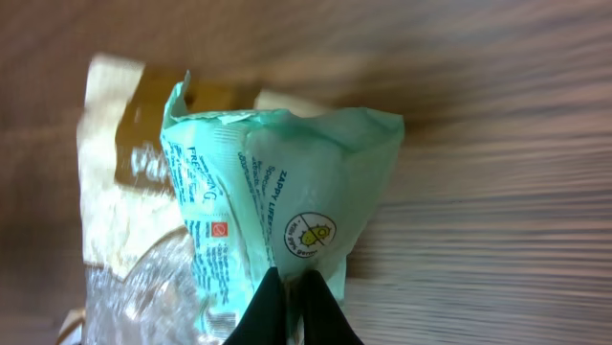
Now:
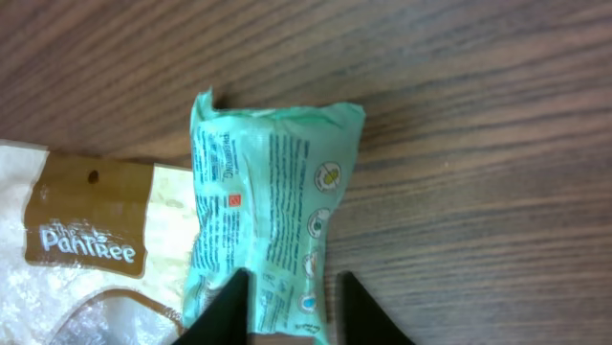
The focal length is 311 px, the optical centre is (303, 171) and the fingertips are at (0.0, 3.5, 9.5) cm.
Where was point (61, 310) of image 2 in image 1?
[145, 239]
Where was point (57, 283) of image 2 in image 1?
[144, 210]
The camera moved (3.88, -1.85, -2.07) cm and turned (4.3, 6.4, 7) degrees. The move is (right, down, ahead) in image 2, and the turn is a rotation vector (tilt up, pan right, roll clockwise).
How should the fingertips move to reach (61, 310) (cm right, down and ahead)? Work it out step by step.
Same point in image 1: (145, 239)
Lens distortion: small
Without the rotation = (145, 239) rotated by (-4.3, -6.4, -7) degrees = (106, 292)
Shift in x = 106 − 61 = 45 px
Pixels from centre = 106 − 303 = -197 px
Depth = (focal length × move right − pixels from centre × move ahead) ÷ shift = (311 × 3.88 − (-197) × (-2.07)) ÷ 45 = (1206.68 − 407.79) ÷ 45 = 798.89 ÷ 45 = 17.8 cm
Right of the camera ≈ -14.0 cm
Down from the camera ≈ 8.1 cm
From the fingertips = (right, down, depth) − fingertips = (-14.0, 8.1, 17.8) − (0.0, 3.5, 9.5) = (-14.0, 4.6, 8.3) cm
Is that point where the fingertips would close? no
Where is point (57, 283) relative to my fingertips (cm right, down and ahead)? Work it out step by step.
Same point in image 1: (144, 210)
Lens distortion: small
Without the rotation = (144, 210) rotated by (-4.3, -6.4, -7) degrees = (103, 260)
Shift in x = 103 − 57 = 46 px
Pixels from centre = 103 − 303 = -200 px
Depth = (focal length × move right − pixels from centre × move ahead) ÷ shift = (311 × 3.88 − (-200) × (-2.07)) ÷ 46 = (1206.68 − 414) ÷ 46 = 792.68 ÷ 46 = 17.2 cm
Right of the camera = (x − centre x) × depth ÷ focal length = (57 − 303) × 17.2 ÷ 311 = -13.6 cm
Down from the camera = (y − centre y) × depth ÷ focal length = (283 − 171) × 17.2 ÷ 311 = 6.2 cm
From the fingertips = (right, down, depth) − fingertips = (-13.6, 6.2, 17.2) − (0.0, 3.5, 9.5) = (-13.6, 2.7, 7.7) cm
Is that point where the fingertips would close? no
